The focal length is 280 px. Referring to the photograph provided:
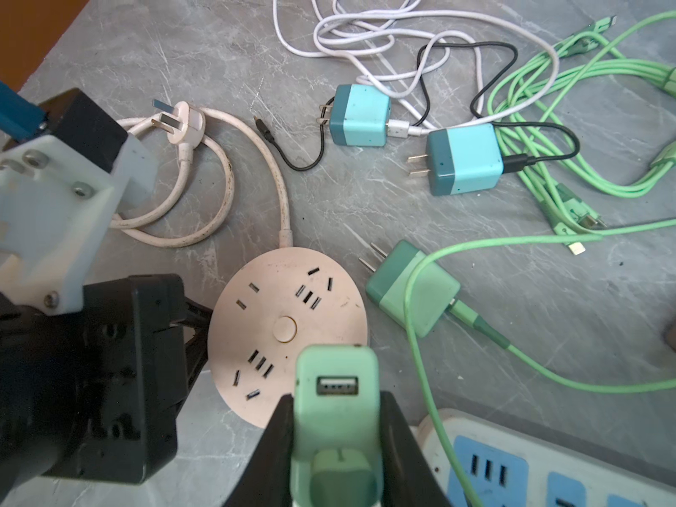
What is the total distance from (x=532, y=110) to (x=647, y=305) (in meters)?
0.152

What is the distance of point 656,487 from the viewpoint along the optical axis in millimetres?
132

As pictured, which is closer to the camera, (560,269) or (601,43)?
(560,269)

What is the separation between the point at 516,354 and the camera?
0.545 ft

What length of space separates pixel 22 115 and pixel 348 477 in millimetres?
170

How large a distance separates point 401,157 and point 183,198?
0.193 metres

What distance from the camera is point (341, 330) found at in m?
0.170

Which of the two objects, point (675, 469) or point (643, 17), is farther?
point (643, 17)

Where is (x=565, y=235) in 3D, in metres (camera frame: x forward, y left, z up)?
(0.190, -0.152, 0.011)

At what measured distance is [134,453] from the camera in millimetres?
98

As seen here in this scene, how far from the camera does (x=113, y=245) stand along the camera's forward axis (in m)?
0.248

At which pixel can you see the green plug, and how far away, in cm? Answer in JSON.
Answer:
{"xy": [335, 377], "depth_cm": 8.6}

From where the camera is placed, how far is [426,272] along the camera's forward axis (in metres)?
0.175

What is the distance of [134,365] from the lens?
99 mm

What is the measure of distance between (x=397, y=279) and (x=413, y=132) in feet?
0.380

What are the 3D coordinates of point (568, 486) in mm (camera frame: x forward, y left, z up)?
(134, -106, -100)

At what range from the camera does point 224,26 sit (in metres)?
0.322

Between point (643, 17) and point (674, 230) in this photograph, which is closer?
point (674, 230)
